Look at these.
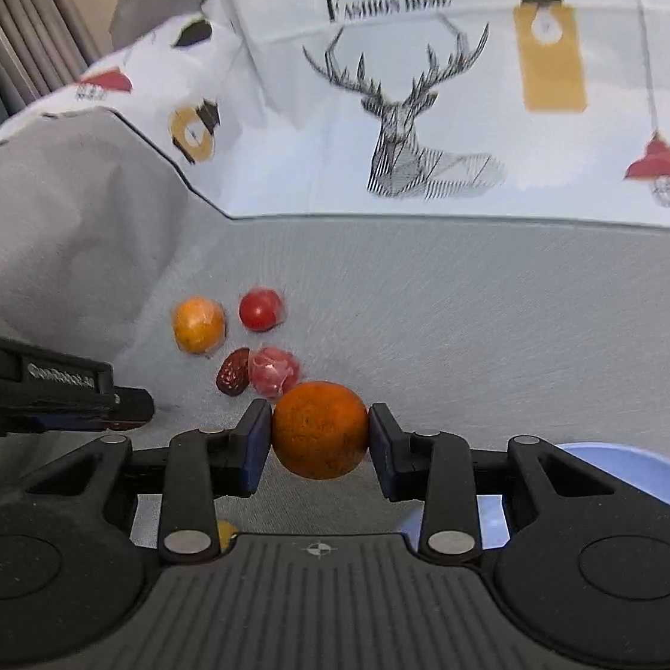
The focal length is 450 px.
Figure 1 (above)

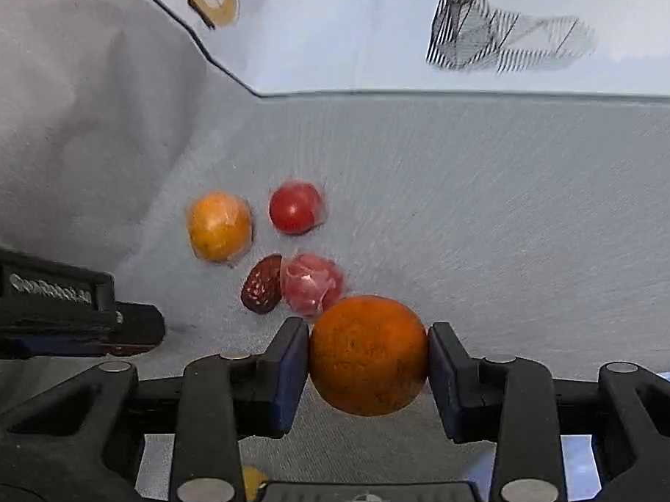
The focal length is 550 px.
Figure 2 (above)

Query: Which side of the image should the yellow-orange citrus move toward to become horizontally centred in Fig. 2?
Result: Right.
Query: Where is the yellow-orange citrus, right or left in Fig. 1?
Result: Left.
